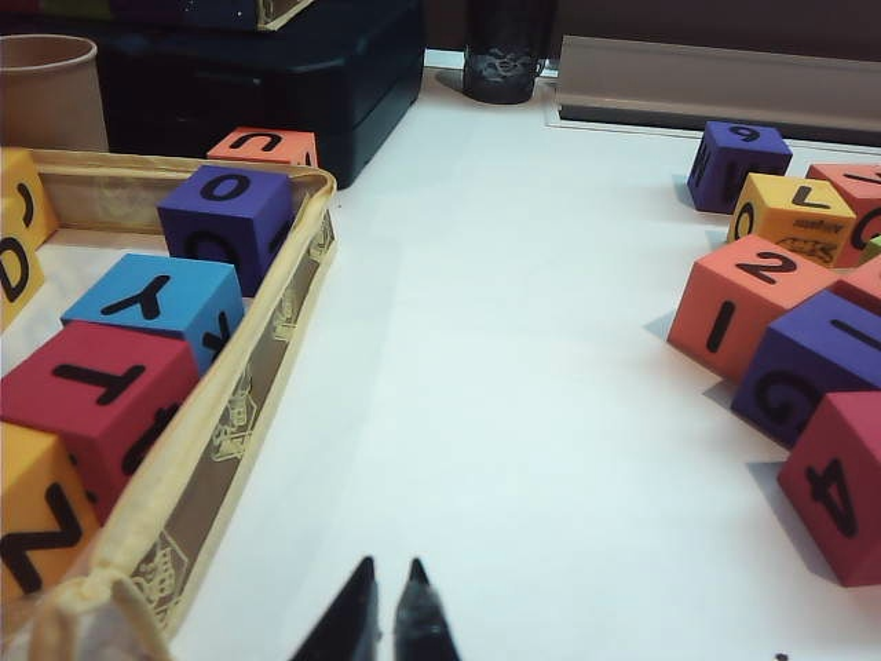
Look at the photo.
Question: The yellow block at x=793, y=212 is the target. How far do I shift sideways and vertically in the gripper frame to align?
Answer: 203 mm right, then 36 mm down.

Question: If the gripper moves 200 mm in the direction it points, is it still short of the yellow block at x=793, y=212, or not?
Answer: Yes.

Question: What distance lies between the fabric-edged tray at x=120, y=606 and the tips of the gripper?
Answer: About 116 mm.

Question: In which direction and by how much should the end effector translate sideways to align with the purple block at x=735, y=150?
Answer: 201 mm right.

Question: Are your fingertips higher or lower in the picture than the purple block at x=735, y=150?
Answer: Lower.

